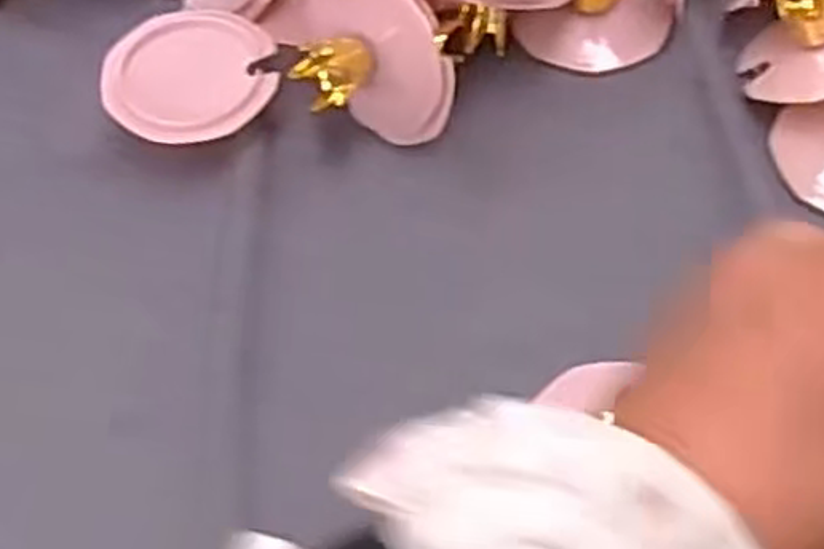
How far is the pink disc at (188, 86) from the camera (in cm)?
48.2
